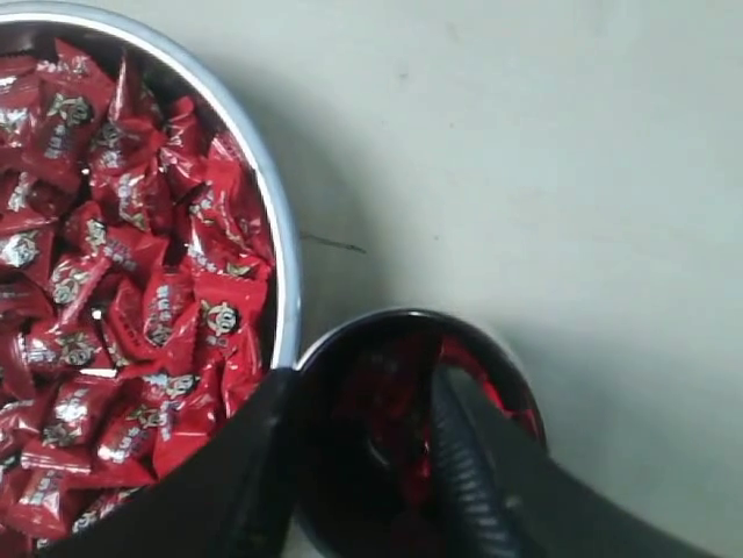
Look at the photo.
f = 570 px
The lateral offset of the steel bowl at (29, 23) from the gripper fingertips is 12.8 cm to the left.
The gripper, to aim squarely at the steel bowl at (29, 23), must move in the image up.
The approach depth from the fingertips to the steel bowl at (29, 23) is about 13.7 cm.
